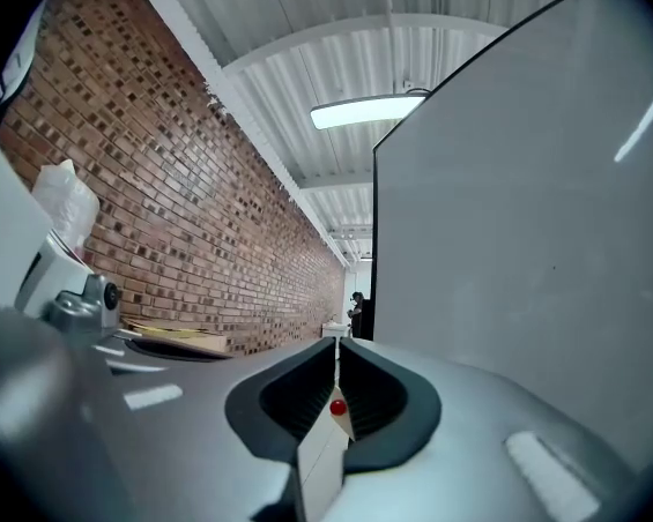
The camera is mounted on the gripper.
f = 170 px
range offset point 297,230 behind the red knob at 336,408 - 2.18 meters
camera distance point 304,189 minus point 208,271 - 1.35 meters
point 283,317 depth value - 2.14 meters
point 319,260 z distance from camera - 3.32 meters
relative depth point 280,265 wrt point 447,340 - 1.83 meters
